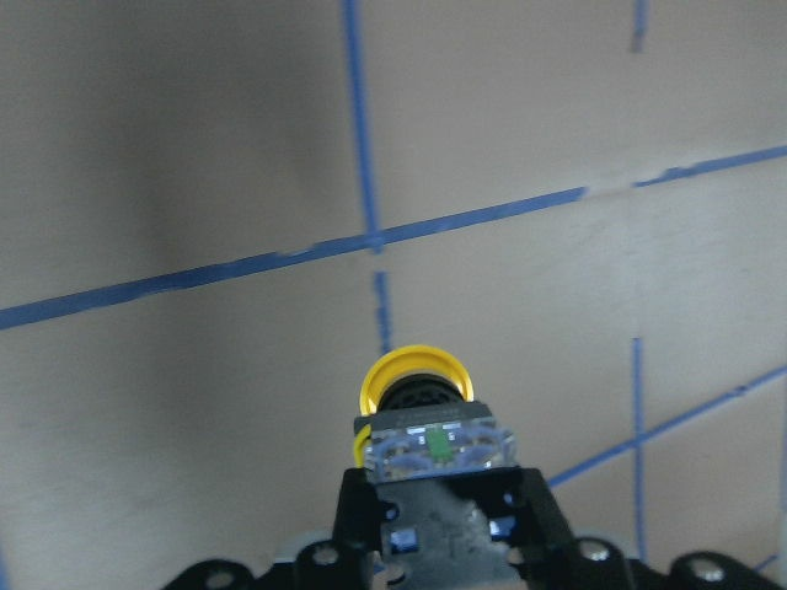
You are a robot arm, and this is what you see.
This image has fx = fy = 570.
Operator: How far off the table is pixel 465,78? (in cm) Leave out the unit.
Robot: 0.0
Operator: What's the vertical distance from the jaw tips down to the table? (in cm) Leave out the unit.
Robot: 21.9
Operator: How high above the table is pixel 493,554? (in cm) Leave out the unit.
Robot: 25.0
